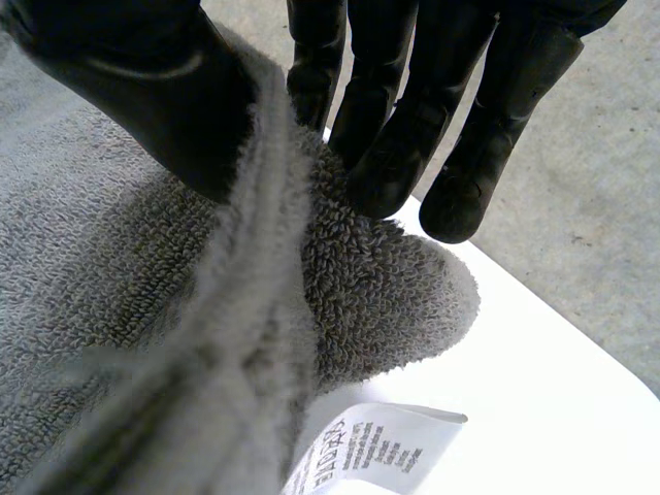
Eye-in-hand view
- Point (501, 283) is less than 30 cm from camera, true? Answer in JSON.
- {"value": false}
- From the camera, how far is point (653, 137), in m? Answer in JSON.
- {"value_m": 0.541}
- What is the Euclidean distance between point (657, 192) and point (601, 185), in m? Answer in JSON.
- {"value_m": 0.066}
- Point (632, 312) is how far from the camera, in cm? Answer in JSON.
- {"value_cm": 59.6}
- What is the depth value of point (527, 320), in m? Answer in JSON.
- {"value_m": 0.579}
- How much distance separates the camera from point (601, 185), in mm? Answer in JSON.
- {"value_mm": 579}
